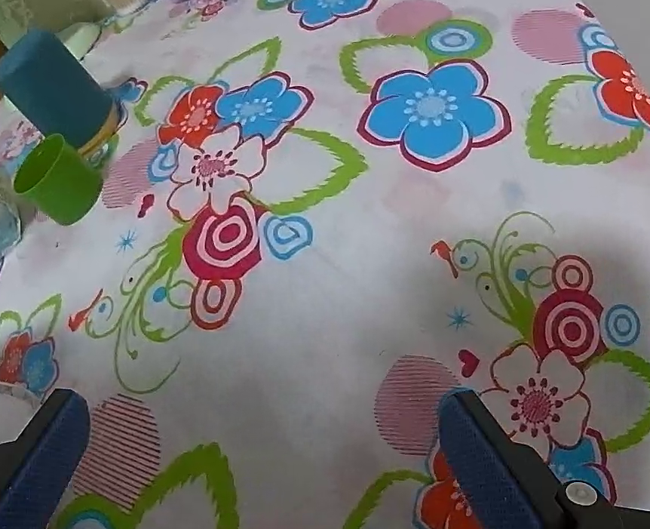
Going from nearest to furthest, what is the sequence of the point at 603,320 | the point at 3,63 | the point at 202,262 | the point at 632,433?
the point at 632,433, the point at 603,320, the point at 202,262, the point at 3,63

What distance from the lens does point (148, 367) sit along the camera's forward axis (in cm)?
20.7

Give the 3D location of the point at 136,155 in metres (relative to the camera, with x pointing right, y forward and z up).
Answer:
(-0.134, 0.307, 0.079)

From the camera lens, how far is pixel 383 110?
24.4 cm

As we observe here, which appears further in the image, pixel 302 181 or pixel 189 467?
pixel 302 181

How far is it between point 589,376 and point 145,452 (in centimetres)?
18.3

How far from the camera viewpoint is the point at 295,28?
0.33 metres

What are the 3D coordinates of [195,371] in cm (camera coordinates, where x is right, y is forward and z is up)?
(-5.7, 19.7, -4.8)

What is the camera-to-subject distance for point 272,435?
0.17 metres

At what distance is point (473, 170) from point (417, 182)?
0.089 ft

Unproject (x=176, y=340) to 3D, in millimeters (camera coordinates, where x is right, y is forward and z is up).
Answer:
(-70, 210, -36)

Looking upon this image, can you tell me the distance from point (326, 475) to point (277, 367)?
0.164ft

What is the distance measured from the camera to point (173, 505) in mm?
166

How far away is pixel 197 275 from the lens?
0.23 m

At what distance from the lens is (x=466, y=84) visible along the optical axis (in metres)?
0.23

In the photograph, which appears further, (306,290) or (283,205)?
(283,205)

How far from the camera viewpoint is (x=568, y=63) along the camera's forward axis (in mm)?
220

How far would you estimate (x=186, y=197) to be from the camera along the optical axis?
0.858ft

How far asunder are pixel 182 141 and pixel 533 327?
244 mm

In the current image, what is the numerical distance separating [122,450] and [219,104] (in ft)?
0.74

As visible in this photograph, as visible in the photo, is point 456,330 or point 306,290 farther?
point 306,290

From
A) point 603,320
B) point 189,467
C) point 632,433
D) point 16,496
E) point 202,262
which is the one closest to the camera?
point 16,496

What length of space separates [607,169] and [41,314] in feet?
1.07
